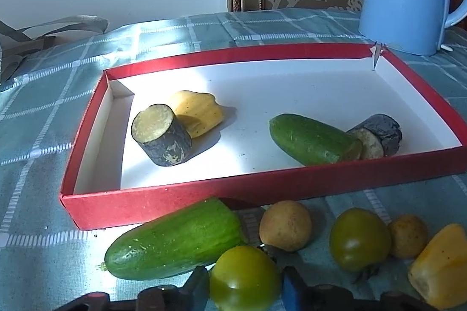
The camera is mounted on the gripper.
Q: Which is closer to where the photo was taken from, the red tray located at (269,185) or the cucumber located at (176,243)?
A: The cucumber is in front.
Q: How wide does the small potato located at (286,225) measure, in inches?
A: Best guess: 1.2 in.
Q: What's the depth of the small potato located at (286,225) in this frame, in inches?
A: Maybe 6.6 in.
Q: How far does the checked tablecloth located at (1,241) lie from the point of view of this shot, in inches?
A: Depth: 6.9 in.
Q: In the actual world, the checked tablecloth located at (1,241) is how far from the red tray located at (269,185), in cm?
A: That's roughly 19.3 cm.
